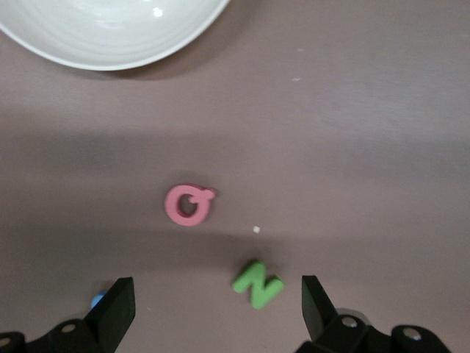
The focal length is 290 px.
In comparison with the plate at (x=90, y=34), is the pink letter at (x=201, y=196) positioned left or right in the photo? right
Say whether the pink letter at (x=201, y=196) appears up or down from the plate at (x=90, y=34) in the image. down
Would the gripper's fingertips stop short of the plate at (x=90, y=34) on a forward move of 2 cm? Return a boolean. true
